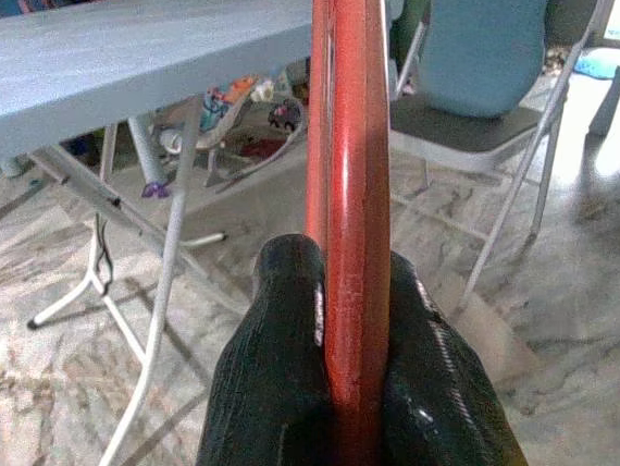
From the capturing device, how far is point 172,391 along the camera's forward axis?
3.138 ft

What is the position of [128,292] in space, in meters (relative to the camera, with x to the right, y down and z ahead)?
(-0.498, 0.163, 1.208)

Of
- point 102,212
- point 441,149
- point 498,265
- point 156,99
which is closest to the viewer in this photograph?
point 156,99

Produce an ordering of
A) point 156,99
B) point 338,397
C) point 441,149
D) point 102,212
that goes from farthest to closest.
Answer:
point 441,149 > point 102,212 > point 156,99 > point 338,397

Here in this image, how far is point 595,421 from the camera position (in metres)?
0.83

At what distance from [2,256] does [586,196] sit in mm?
1846

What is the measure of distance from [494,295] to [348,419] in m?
1.12

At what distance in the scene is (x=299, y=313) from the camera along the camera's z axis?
68mm

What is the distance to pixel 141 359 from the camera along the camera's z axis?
3.001 ft

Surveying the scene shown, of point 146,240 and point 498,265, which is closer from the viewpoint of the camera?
point 146,240

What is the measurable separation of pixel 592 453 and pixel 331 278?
3.168 ft

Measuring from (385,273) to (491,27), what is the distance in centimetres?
107.5

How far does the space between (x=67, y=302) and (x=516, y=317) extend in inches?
43.29

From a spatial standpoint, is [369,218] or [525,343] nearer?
[369,218]

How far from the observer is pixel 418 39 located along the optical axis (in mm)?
1119

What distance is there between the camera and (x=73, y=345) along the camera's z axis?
1077mm

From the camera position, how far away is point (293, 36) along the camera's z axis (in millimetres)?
576

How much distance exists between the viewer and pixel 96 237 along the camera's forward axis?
106.7cm

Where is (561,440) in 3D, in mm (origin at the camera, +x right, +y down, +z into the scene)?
(462, 380, 811)

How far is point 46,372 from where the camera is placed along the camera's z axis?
1.02 meters

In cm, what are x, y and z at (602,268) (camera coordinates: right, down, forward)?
(74.4, 9.0, 112.5)

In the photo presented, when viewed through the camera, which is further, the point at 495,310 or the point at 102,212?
the point at 495,310

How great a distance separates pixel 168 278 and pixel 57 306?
51.3 centimetres
